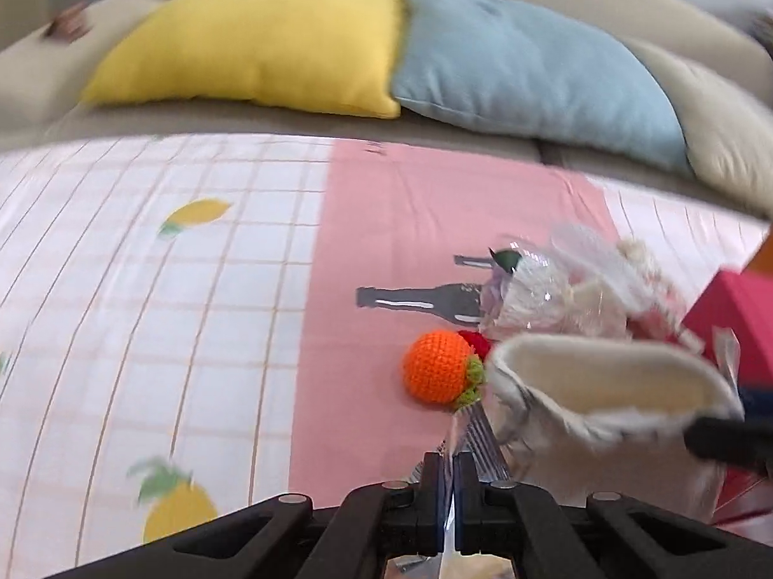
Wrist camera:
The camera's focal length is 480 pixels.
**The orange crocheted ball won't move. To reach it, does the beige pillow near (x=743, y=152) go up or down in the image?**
Down

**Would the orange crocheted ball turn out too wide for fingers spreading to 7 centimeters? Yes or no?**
No

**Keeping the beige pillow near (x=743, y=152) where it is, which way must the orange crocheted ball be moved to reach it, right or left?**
Right

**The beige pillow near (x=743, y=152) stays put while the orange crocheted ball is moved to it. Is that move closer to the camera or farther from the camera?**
Farther

